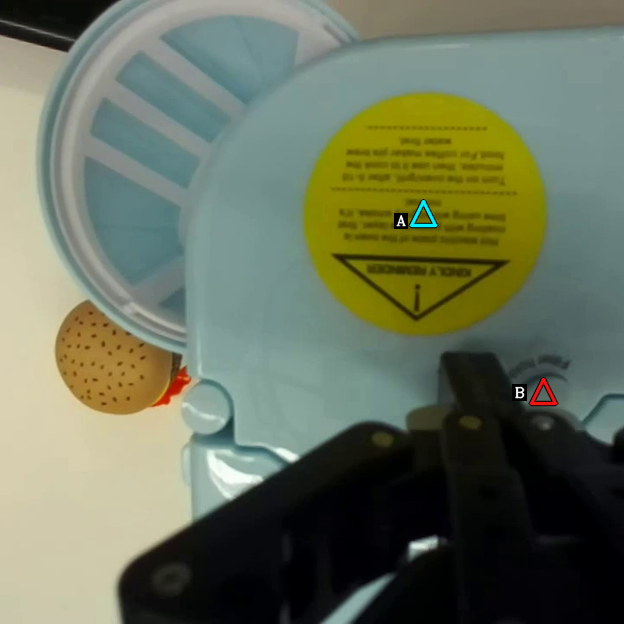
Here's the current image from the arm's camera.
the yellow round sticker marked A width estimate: 2.6 in
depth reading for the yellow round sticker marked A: 6.8 in
